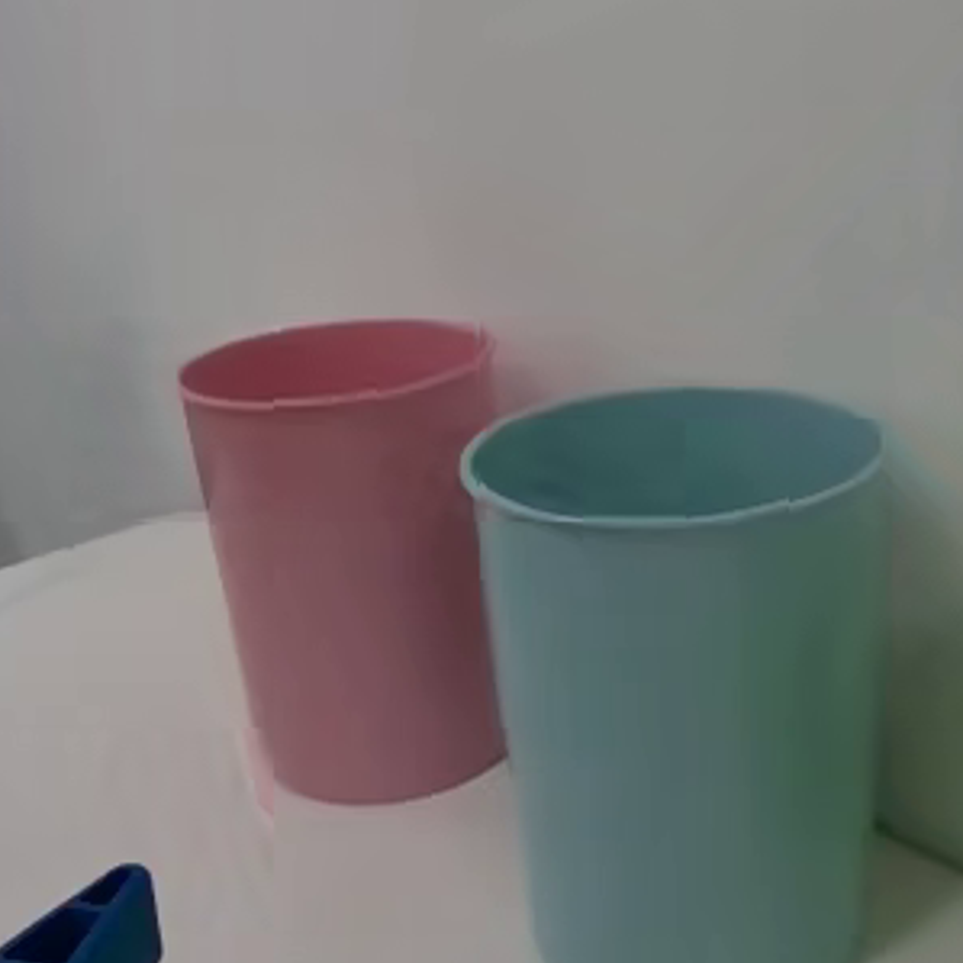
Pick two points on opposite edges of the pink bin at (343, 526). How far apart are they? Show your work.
Actual size ≈ 26.4 cm
Opposite edges: (335, 325), (347, 801)
Size in the image = √((347 - 335)² + (801 - 325)²) = 476 px
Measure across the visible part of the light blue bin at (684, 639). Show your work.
Actual size ≈ 14.4 cm
Opposite edges: (504, 710), (874, 710)
Size in the image = 874 - 504 = 370 px
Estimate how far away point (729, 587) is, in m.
0.427
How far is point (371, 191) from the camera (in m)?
0.750
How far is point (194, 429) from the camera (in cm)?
61.4
